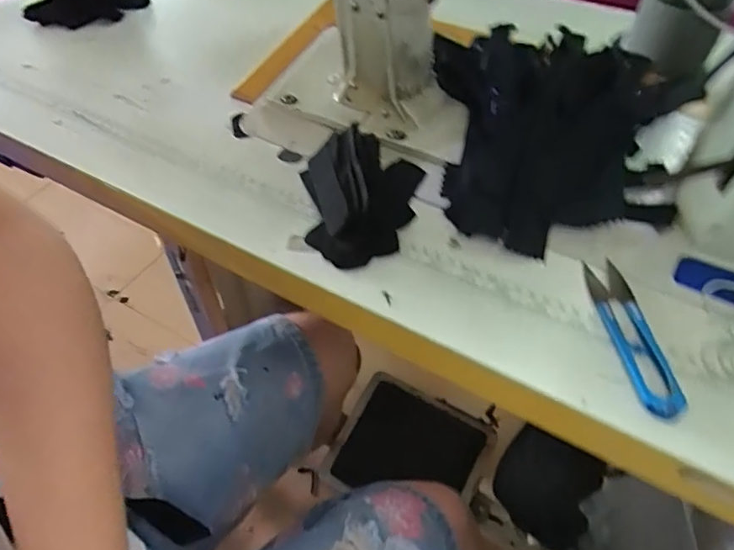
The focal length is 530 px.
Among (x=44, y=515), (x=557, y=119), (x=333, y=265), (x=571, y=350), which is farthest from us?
(x=557, y=119)

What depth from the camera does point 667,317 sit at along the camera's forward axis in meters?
0.358

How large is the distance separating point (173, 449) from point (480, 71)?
0.424 meters

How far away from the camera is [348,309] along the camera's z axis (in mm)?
367

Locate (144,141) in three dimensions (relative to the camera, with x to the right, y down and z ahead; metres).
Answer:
(-0.195, -0.117, 0.457)

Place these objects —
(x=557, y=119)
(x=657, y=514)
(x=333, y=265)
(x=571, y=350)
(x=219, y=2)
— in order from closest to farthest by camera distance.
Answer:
(x=571, y=350) < (x=333, y=265) < (x=557, y=119) < (x=657, y=514) < (x=219, y=2)

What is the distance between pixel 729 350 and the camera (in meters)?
0.332

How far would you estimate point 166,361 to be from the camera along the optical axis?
528mm

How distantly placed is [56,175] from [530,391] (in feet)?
1.412

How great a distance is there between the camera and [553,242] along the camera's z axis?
393mm

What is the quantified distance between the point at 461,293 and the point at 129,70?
0.433m

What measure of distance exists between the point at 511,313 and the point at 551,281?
0.041 meters

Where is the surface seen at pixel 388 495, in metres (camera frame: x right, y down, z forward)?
(0.019, 0.206, 0.499)

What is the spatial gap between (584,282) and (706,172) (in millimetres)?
97

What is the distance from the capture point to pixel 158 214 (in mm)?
416

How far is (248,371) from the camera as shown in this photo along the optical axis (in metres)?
0.525

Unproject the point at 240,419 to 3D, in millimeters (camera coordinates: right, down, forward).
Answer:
(-120, 136, 499)

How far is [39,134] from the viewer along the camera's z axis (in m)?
0.462

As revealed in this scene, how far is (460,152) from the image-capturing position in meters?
0.436

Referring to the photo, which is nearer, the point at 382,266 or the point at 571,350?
the point at 571,350

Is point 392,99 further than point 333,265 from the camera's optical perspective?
Yes

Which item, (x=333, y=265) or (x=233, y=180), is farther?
(x=233, y=180)

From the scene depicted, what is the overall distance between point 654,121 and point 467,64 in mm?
151
